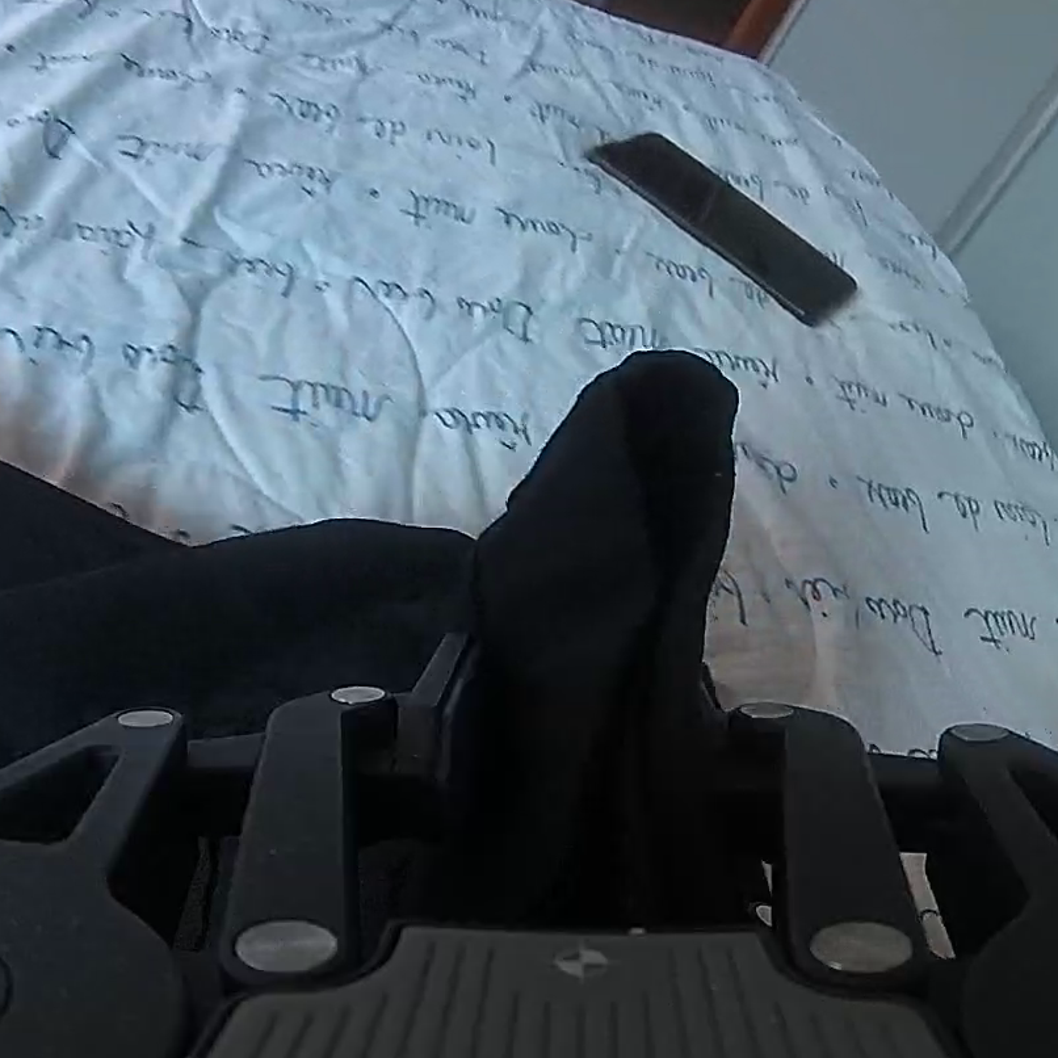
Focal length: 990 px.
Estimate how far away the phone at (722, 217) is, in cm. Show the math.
True size ≈ 16.4 cm
Edges: (619, 139), (842, 308)
Size in pixels = √((842 − 619)² + (308 − 139)²) = 280 px
Distance from the camera = focal length × true size ÷ size in pixels = 990 × 16.4 ÷ 280 = 58.0 cm
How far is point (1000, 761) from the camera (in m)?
0.09
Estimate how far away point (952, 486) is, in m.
0.45
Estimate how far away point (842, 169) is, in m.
0.69
